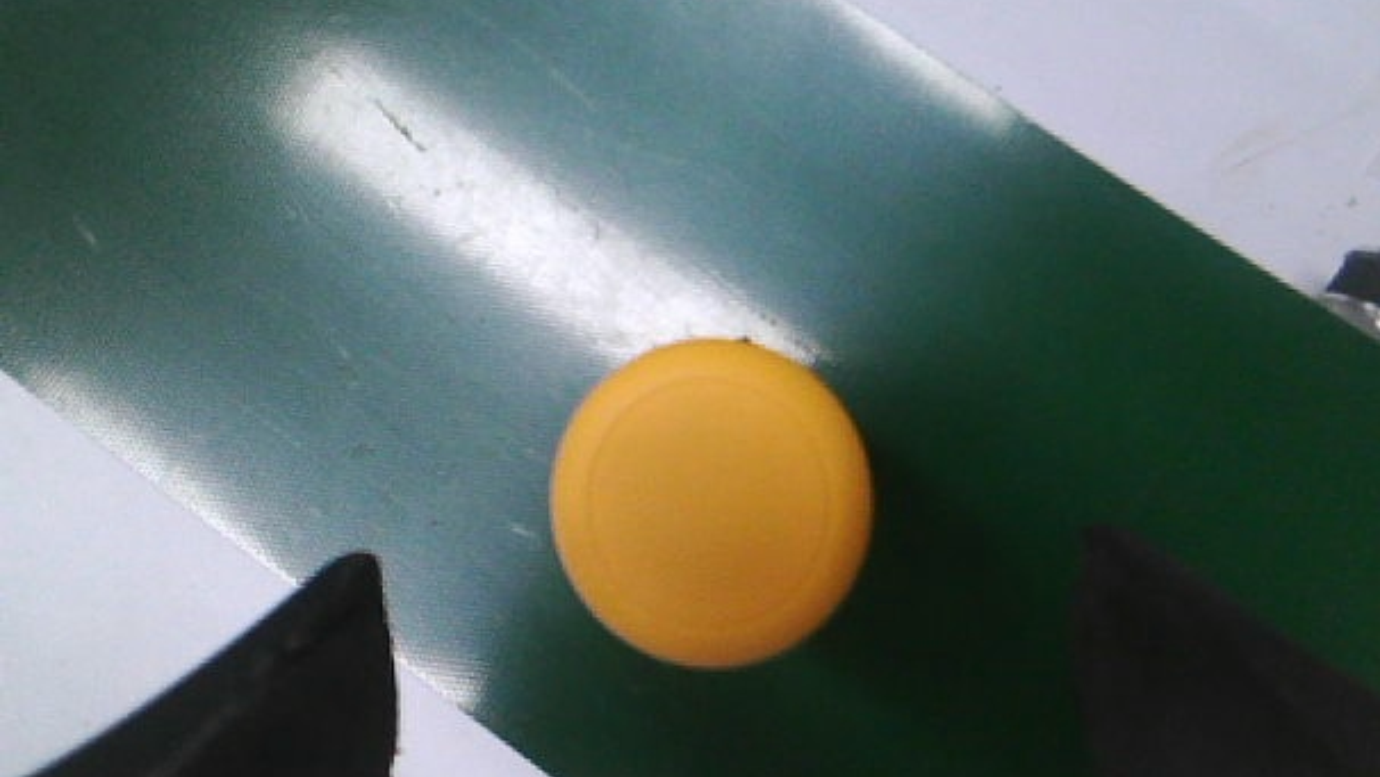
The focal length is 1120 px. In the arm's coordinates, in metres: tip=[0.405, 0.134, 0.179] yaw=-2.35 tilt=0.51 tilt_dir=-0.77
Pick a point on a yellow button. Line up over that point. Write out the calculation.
Yellow button: at (711, 475)
Going straight down, the gripper lands at: (749, 605)
Offset right in the picture ≈ -0.004 m
Offset up in the picture ≈ 0.017 m
Picture right, in the arm's axes = (cos(yaw), sin(yaw)) = (cos(-2.35), sin(-2.35)) = (-0.703, -0.711)
Picture up, in the arm's axes = (-sin(yaw), cos(yaw)) = (0.711, -0.703)
Move = offset right × picture right + offset up × picture up = -0.004 × (-0.703, -0.711) + 0.017 × (0.711, -0.703) = (0.015, -0.009) m
Goal = tip + move = (0.405, 0.134) + (0.015, -0.009) = (0.420, 0.125) m
Distance to move = √(0.015² + (-0.009)²) = 0.017 m
Lined up before the move (within 0.02 m)? 0.017 < 0.02, so yes
